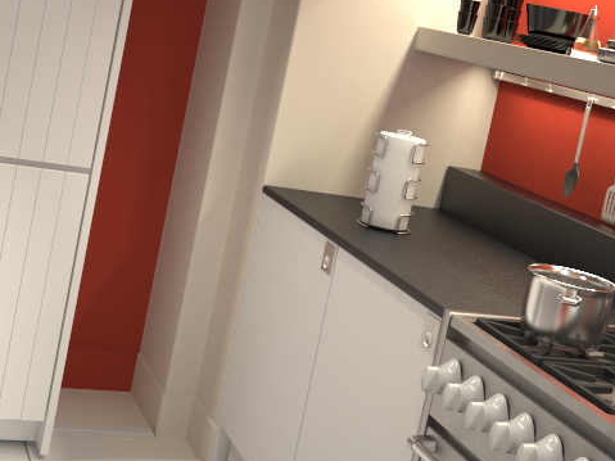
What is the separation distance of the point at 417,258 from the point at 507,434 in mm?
957

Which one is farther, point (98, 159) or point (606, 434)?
point (98, 159)

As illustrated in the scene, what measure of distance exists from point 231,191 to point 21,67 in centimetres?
98

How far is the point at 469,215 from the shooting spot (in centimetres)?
397

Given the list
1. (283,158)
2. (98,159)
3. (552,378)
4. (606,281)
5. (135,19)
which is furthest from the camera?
(135,19)

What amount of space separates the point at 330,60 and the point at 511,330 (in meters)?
1.56

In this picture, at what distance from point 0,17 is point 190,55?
110 cm

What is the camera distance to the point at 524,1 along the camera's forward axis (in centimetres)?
403

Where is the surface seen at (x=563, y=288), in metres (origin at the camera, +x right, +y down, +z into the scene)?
(0.55, 0.12, 2.47)

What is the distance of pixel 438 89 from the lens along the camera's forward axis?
4.05m

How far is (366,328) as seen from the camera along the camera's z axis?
3075 mm

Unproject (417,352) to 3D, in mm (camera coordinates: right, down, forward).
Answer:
(269, 294, 2804)

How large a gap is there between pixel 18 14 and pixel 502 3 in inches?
64.7

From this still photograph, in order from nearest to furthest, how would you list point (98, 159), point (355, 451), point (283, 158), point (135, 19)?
point (355, 451)
point (98, 159)
point (283, 158)
point (135, 19)

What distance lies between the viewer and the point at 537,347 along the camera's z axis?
2.58 metres

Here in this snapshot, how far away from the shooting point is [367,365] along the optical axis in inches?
120

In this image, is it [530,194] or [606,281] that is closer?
[606,281]

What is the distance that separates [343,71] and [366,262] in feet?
3.39

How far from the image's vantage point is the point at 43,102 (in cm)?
354

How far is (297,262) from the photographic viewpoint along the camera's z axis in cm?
357

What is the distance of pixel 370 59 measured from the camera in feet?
12.9

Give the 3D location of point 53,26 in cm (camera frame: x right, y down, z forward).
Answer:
(-79, -63, 349)

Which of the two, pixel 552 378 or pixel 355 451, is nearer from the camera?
pixel 552 378
